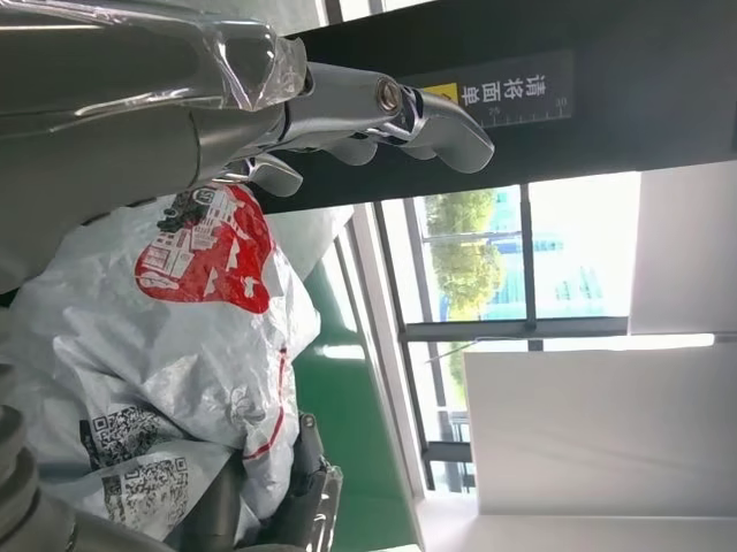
The depth of the spot at pixel (714, 458) exceeds that of the spot at pixel (465, 99) by 1.54 metres.
Comparing how far the spot at pixel (692, 40) and the spot at pixel (645, 396) are from the camera, the farther is the spot at pixel (645, 396).
The distance from the camera to the spot at pixel (655, 393) is 1.89 metres.
The distance between the lens and the spot at pixel (712, 422) is 1.87 metres.
From the lens, the spot at pixel (716, 403) is about 1.86 metres away.
